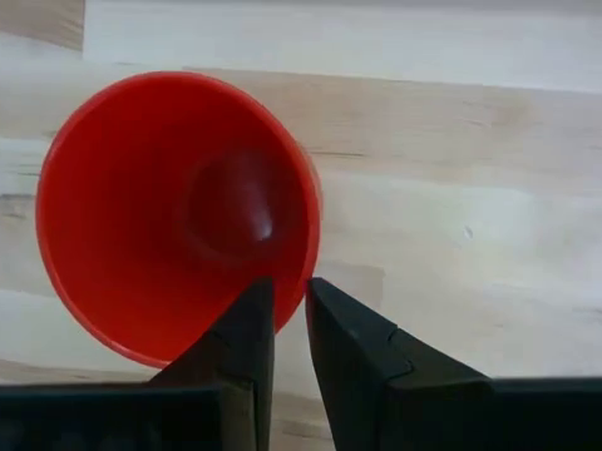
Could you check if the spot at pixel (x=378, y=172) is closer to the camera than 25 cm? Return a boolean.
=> True
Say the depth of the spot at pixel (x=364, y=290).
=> Roughly 20.5 cm.
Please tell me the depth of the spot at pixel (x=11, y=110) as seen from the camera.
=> Roughly 21.1 cm.
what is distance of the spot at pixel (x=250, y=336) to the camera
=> Roughly 7.1 cm.
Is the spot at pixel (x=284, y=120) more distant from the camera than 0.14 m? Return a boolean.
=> True
